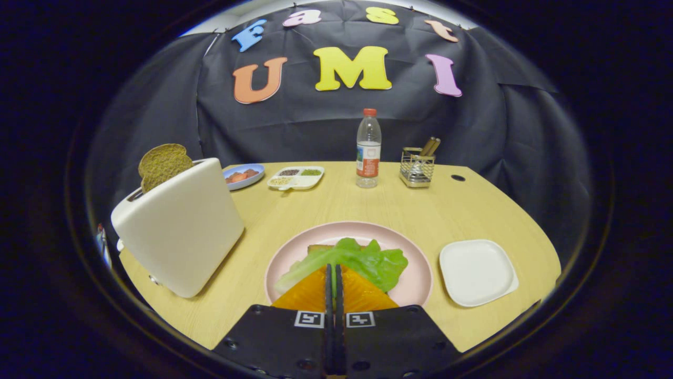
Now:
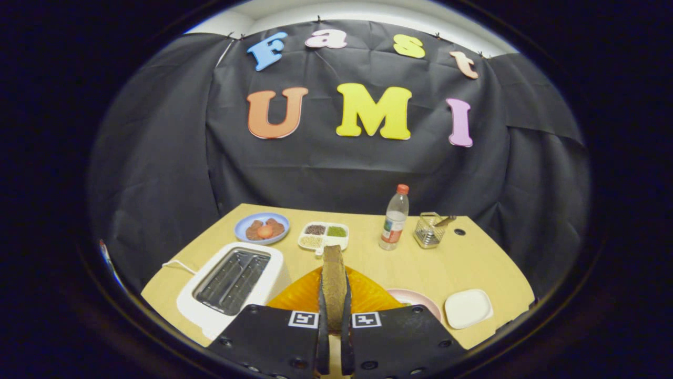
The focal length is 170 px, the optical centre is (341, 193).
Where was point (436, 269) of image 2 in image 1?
[426, 209]
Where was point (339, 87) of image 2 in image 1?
[316, 52]
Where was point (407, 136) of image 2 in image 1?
[388, 86]
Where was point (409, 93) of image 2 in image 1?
[385, 50]
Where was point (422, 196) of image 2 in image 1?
[413, 143]
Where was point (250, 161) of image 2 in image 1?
[237, 125]
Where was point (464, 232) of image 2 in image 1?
[463, 179]
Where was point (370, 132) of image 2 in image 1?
[349, 85]
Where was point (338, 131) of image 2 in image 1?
[317, 87]
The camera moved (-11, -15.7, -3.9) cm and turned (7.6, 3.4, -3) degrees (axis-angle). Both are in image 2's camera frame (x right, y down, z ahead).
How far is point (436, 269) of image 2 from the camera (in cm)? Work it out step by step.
Same point in image 1: (426, 209)
Lens distortion: too large to triangulate
Depth by eye ≈ 38.4 cm
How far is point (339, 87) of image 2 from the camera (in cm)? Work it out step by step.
Same point in image 1: (316, 52)
Lens distortion: too large to triangulate
Depth by eye ≈ 65.1 cm
